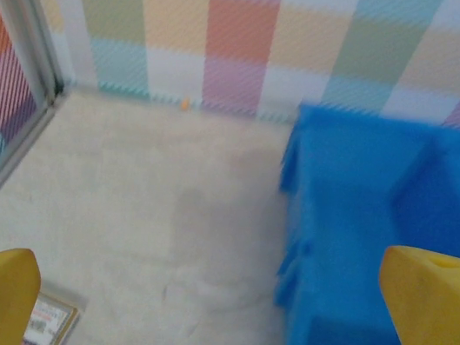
The alignment correction needed for the small printed card near x=52, y=319 in the end effector's frame is 134mm to the left and 200mm down.
Depth-wise, along the approach, the small printed card near x=52, y=319 lies in front of the fingers by 128mm.
